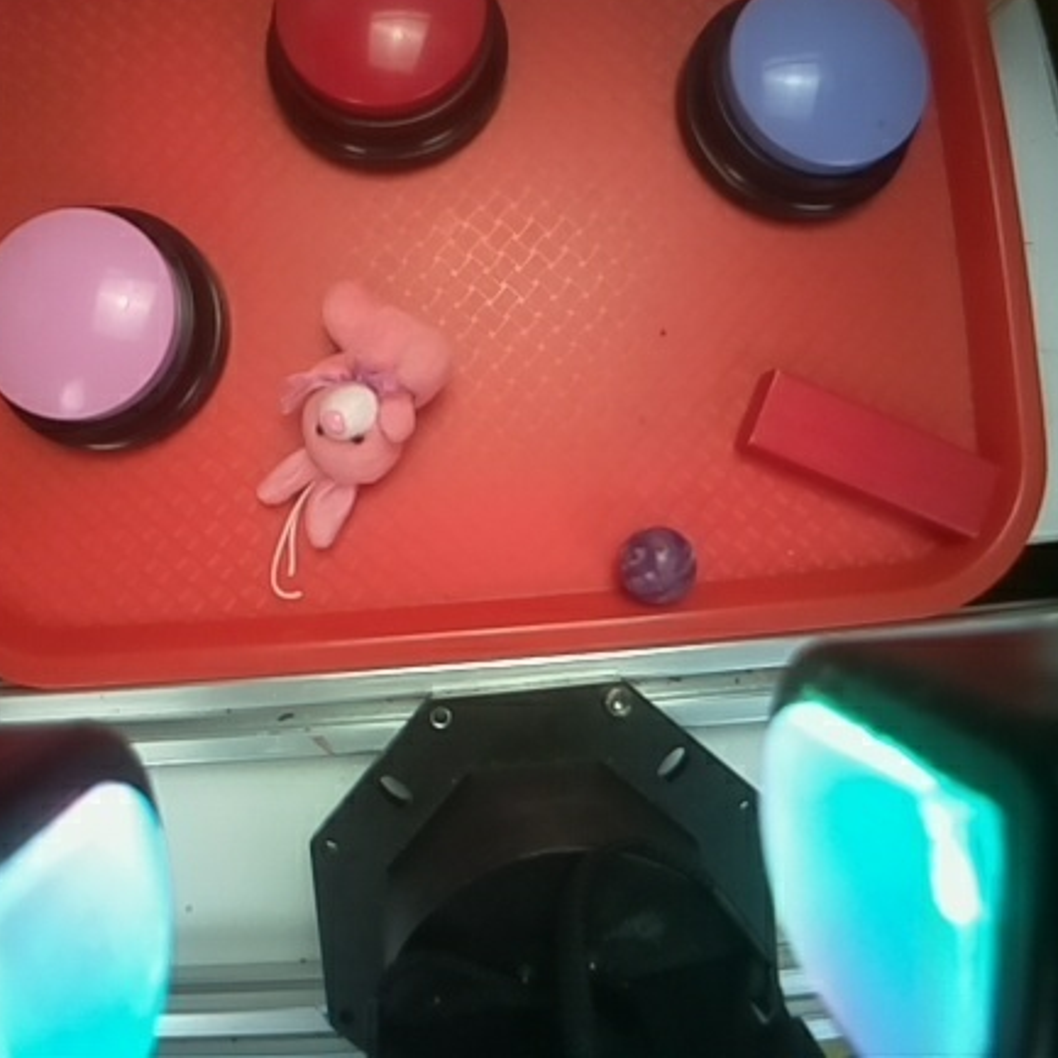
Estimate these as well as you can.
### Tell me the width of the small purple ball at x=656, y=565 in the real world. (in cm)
2.7 centimeters

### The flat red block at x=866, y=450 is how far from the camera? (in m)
0.279 meters

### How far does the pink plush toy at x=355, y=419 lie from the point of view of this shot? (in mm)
253 millimeters

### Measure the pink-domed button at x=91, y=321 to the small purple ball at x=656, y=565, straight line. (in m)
0.202 meters

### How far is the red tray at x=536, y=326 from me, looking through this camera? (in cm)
28.9 centimeters

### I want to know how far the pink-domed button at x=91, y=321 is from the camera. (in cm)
25.6 centimeters

